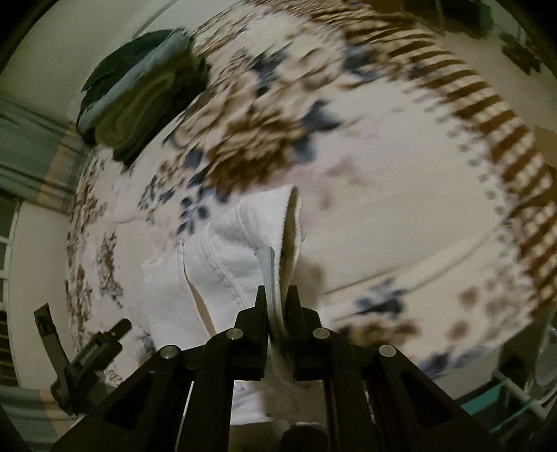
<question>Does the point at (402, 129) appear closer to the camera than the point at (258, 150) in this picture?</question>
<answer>yes</answer>
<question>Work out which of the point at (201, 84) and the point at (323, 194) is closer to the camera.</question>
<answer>the point at (323, 194)</answer>
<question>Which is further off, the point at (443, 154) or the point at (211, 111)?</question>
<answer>the point at (211, 111)</answer>
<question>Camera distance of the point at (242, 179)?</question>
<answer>11.3 inches</answer>
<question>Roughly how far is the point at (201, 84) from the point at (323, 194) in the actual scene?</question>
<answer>18.3 inches</answer>
